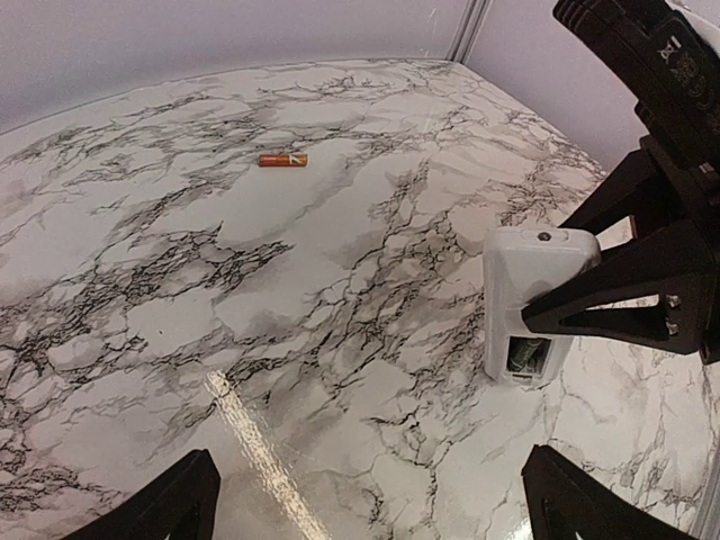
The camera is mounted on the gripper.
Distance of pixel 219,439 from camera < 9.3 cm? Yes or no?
no

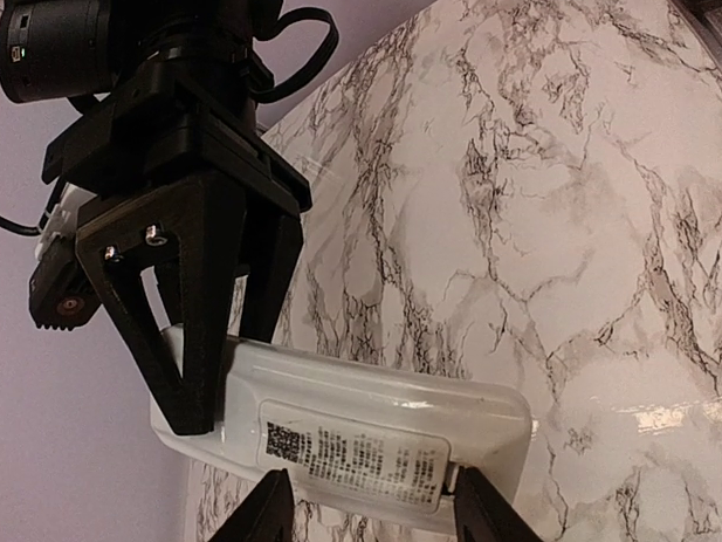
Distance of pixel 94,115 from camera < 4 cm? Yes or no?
no

